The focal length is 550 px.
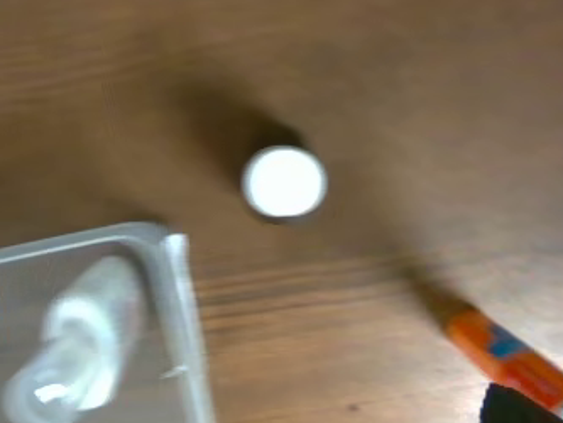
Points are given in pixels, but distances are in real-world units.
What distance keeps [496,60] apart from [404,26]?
0.192ft

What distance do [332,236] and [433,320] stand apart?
0.09m

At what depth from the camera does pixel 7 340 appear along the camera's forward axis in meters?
0.35

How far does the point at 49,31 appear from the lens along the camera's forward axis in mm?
331

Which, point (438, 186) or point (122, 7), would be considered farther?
point (438, 186)

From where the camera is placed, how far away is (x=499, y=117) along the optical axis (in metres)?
0.36

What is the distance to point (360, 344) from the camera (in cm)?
36.8

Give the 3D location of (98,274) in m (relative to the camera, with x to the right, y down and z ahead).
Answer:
(-0.122, 0.042, 0.352)

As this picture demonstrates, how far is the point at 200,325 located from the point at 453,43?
23.6cm

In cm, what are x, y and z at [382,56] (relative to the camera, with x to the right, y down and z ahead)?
(6.0, -9.4, 34.6)

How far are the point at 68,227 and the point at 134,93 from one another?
97mm

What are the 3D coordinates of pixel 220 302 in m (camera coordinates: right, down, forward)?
(-0.041, 0.060, 0.358)

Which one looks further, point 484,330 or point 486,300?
point 486,300

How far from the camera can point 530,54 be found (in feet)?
1.16

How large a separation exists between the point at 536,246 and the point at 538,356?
9.4 centimetres

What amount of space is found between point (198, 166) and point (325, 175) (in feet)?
0.26

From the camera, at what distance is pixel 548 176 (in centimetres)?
36.2

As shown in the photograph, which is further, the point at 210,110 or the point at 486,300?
the point at 486,300

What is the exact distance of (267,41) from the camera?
0.34 metres

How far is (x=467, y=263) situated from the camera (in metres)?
0.37

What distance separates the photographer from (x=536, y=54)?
1.158 ft
